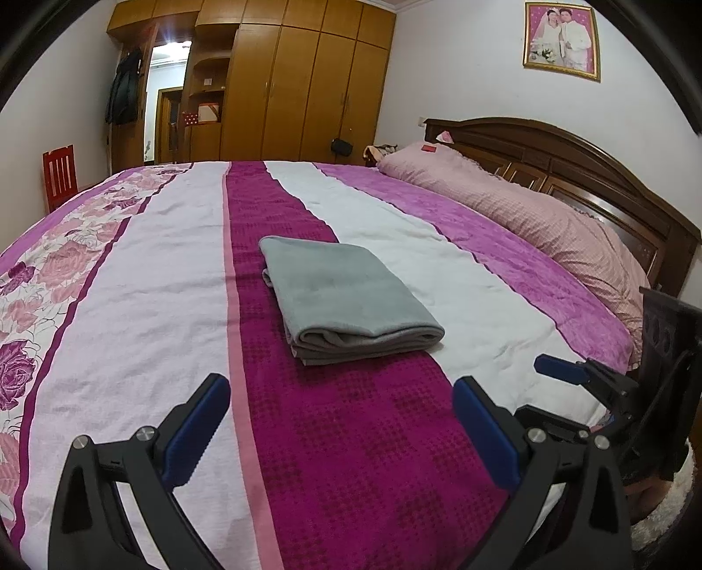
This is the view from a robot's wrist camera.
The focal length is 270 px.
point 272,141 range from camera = 2308mm
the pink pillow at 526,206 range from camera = 773mm
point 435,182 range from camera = 1141mm
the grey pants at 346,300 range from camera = 262mm
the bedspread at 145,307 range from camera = 241mm
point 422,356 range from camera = 257mm
